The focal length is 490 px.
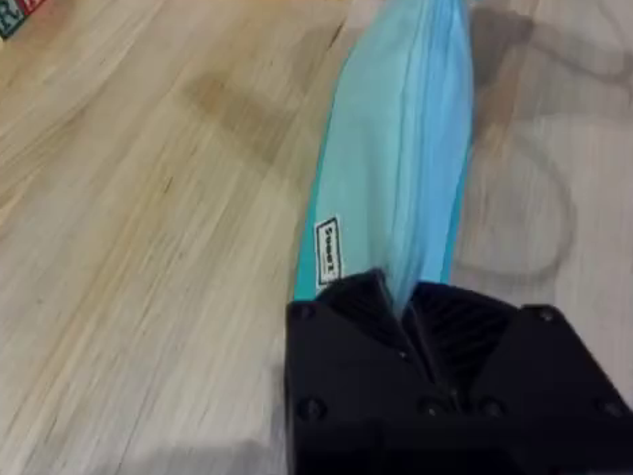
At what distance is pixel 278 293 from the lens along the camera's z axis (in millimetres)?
277

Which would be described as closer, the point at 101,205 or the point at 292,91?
the point at 101,205

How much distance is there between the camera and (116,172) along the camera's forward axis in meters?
0.307

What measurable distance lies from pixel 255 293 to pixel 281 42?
19.8 centimetres

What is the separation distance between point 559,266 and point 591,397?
0.210m

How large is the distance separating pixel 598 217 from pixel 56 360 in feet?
1.067

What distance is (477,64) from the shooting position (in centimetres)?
36.6

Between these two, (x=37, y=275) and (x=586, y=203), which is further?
(x=586, y=203)

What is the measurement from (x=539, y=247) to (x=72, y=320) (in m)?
0.272

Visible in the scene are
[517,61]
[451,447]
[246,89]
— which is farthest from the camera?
[517,61]

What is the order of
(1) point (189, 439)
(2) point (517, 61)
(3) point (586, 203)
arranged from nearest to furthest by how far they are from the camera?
(1) point (189, 439) → (3) point (586, 203) → (2) point (517, 61)

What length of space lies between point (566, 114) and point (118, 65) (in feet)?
1.035

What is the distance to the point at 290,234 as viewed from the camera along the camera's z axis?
0.966 feet

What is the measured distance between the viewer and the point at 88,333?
0.259 meters

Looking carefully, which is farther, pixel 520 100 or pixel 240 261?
pixel 520 100

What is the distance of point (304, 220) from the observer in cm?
29.6

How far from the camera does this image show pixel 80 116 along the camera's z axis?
325 millimetres

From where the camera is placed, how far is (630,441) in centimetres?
9.3

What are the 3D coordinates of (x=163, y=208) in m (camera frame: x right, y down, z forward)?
(-0.094, -0.018, 0.297)

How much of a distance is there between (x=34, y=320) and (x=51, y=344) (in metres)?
0.018

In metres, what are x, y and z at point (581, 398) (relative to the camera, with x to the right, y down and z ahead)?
(0.054, 0.033, 0.104)

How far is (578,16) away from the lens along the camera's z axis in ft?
1.292

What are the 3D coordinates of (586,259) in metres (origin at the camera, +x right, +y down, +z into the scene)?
(0.157, 0.013, 0.300)
